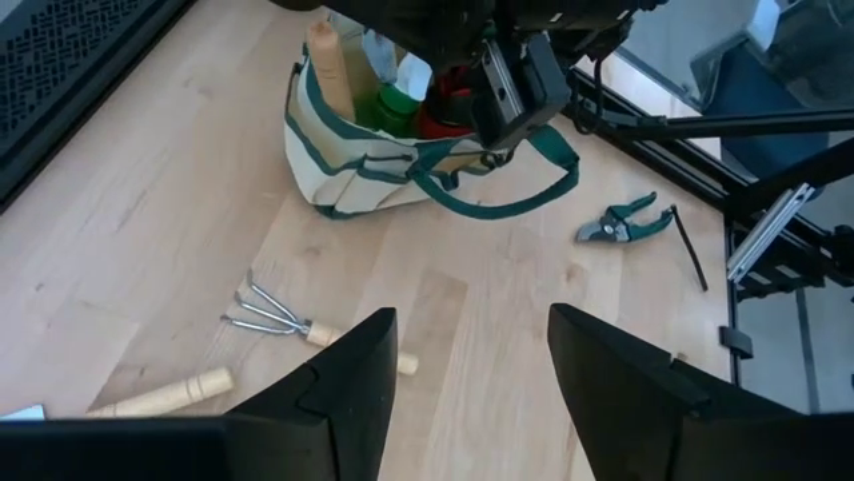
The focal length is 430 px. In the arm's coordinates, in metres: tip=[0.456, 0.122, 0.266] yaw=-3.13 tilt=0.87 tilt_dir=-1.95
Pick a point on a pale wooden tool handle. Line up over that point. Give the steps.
Pale wooden tool handle: at (179, 394)
Going straight down, the gripper lands at: (305, 404)
Gap right in the image ≈ -0.086 m
Gap up in the image ≈ 0.003 m
Image right, in the arm's axes = (cos(yaw), sin(yaw)) = (cos(-3.13), sin(-3.13)) = (-1.000, -0.012)
Image up, in the arm's axes = (-sin(yaw), cos(yaw)) = (0.012, -1.000)
Move = gap right * image right + gap up * image up = -0.086 * (-1.000, -0.012) + 0.003 * (0.012, -1.000) = (0.086, -0.002) m
Target = tip + move = (0.456, 0.122) + (0.086, -0.002) = (0.542, 0.120) m
Distance to move = sqrt(0.086^2 + (-0.002)^2) = 0.086 m
Already lined up (within 0.02 m)? 0.086 >= 0.02, so no
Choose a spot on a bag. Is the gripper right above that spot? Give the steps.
Bag: at (366, 171)
Going straight down, the gripper lands at: (305, 404)
Gap right in the image ≈ 0.007 m
Gap up in the image ≈ 0.141 m
Image right, in the arm's axes = (cos(yaw), sin(yaw)) = (cos(-3.13), sin(-3.13)) = (-1.000, -0.012)
Image up, in the arm's axes = (-sin(yaw), cos(yaw)) = (0.012, -1.000)
Move = gap right * image right + gap up * image up = 0.007 * (-1.000, -0.012) + 0.141 * (0.012, -1.000) = (-0.005, -0.141) m
Target = tip + move = (0.456, 0.122) + (-0.005, -0.141) = (0.451, -0.019) m
Distance to move = sqrt((-0.005)^2 + (-0.141)^2) = 0.141 m
Lined up (within 0.02 m)? 0.141 >= 0.02, so no
